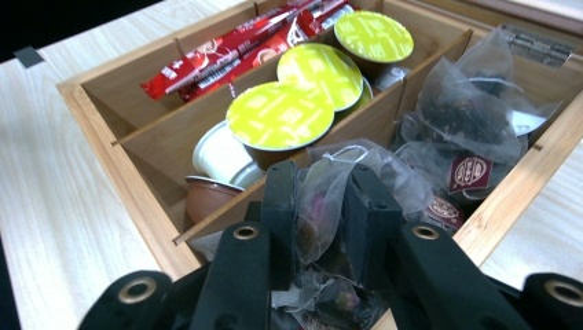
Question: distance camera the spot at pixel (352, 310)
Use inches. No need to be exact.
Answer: Close to 4 inches.

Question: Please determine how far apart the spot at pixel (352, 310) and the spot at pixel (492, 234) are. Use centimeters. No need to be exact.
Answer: I'd say 6 centimeters.

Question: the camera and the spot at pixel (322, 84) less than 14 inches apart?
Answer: yes

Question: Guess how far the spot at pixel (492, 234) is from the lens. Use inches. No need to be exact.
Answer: I'd estimate 4 inches.

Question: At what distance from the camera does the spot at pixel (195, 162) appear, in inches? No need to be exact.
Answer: Roughly 7 inches.

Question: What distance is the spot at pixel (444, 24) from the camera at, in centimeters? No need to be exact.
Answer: The spot at pixel (444, 24) sits about 20 centimeters away.

